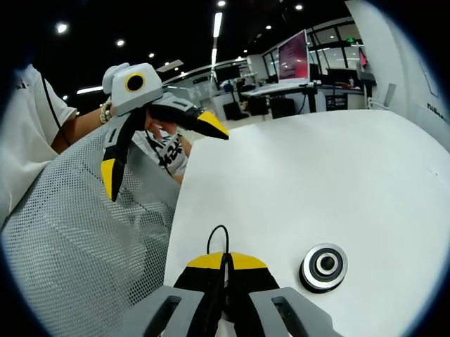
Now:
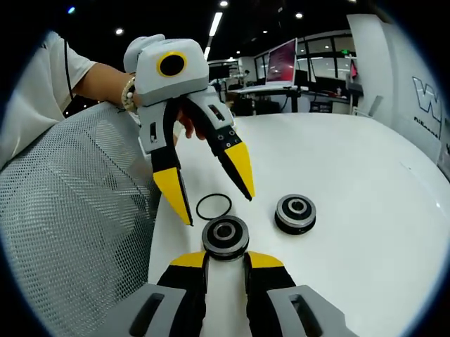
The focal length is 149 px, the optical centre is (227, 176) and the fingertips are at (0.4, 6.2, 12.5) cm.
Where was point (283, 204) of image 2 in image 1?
[311, 260]
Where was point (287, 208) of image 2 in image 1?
[315, 266]
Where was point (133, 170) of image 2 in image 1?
[139, 201]
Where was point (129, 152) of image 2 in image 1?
[135, 184]
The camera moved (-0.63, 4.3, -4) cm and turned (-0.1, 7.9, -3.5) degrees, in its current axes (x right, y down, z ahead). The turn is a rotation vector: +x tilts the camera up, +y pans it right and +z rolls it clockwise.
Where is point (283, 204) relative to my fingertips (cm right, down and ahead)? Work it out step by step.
Match in image 1: (311, 260)
Lens distortion: too large to triangulate
Depth by eye ≈ 13.9 cm
Right of the camera ≈ 5.6 cm
Down from the camera ≈ 2.8 cm
Offset = (right, down, depth) − fingertips = (5.6, 2.8, 13.9) − (0.4, 6.2, 12.5) = (5.2, -3.4, 1.4) cm
Between the fingers? no
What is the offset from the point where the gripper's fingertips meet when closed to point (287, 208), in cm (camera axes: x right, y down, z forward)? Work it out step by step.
Match in image 1: (315, 266)
Lens distortion: too large to triangulate
Depth by eye ≈ 13.4 cm
Right of the camera ≈ 5.8 cm
Down from the camera ≈ 3.0 cm
Offset = (right, down, depth) − fingertips = (5.8, 3.0, 13.4) − (0.4, 6.2, 12.5) = (5.4, -3.2, 0.9) cm
Between the fingers? no
